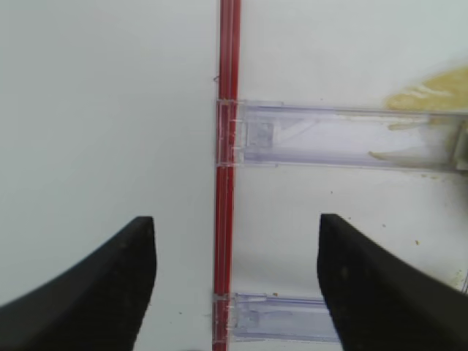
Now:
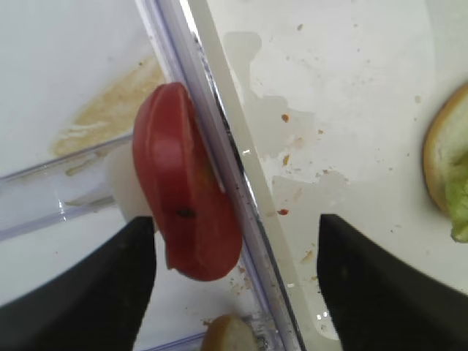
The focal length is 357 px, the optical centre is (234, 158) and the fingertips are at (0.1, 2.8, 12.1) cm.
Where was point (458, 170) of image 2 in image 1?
out of view
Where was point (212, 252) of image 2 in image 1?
out of view
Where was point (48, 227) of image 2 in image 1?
[335, 168]
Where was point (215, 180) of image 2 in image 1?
out of view
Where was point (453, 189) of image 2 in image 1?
out of view
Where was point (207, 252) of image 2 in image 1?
out of view
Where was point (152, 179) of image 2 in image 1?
out of view
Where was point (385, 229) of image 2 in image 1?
out of view
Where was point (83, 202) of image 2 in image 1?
[387, 158]
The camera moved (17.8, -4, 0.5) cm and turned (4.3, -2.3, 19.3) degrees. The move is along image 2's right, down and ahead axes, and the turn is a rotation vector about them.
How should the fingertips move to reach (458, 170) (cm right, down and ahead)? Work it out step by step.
Match in image 1: out of view, so can't triangulate
Depth by eye ≈ 18.1 cm
Right of the camera ≈ 11.2 cm
Down from the camera ≈ 0.6 cm
From the fingertips = (right, down, depth) - fingertips = (11.2, 0.6, 18.1) - (0.1, 2.8, 12.1) = (11.1, -2.2, 6.0) cm
Is that point where the fingertips would close? no
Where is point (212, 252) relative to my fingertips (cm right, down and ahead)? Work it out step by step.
Match in image 1: out of view, so can't triangulate
Depth by eye ≈ 15.1 cm
Right of the camera = (x - centre x) × depth / focal length = (212 - 234) × 15.1 / 357 = -0.9 cm
Down from the camera = (y - centre y) × depth / focal length = (252 - 158) × 15.1 / 357 = 4.0 cm
From the fingertips = (right, down, depth) - fingertips = (-0.9, 4.0, 15.1) - (0.1, 2.8, 12.1) = (-1.0, 1.2, 3.0) cm
Is that point where the fingertips would close? no
